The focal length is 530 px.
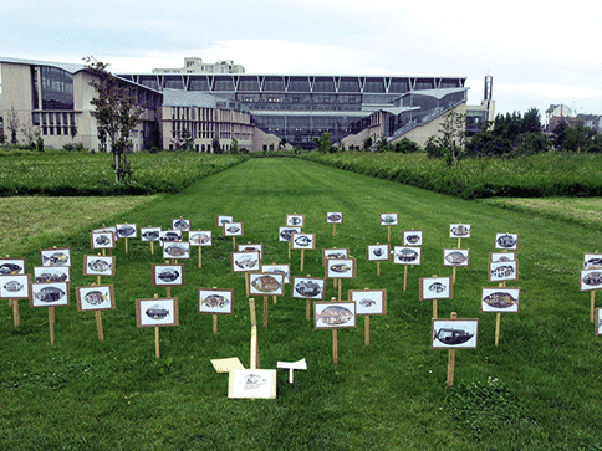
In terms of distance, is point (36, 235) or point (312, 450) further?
point (36, 235)

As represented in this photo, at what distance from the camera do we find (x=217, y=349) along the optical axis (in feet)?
23.4

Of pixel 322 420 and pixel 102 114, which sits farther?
pixel 102 114

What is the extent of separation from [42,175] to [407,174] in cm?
2345

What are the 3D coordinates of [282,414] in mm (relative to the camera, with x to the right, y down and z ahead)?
(-191, 1982, 5599)

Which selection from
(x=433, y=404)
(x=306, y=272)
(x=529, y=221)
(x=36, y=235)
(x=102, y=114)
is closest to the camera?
(x=433, y=404)

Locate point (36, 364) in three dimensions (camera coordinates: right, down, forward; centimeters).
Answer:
(-334, 176, 662)

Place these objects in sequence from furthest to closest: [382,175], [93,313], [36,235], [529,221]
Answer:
1. [382,175]
2. [529,221]
3. [36,235]
4. [93,313]

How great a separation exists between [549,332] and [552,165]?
28.1 m

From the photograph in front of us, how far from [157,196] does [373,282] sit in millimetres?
18123

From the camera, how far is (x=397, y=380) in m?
6.38

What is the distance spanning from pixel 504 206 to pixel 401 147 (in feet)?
162

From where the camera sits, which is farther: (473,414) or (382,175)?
(382,175)

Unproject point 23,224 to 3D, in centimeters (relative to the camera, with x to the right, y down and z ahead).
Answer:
(-936, -4, 1760)

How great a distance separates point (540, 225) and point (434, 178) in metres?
13.7

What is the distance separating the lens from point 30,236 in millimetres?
14966

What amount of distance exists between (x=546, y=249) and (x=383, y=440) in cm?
1091

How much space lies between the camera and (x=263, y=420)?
5.49m

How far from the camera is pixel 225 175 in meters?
42.9

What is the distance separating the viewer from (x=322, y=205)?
23.6 m

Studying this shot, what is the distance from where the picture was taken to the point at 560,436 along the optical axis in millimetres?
5273

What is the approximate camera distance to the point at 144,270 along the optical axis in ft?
37.4

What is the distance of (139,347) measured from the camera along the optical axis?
7.17m
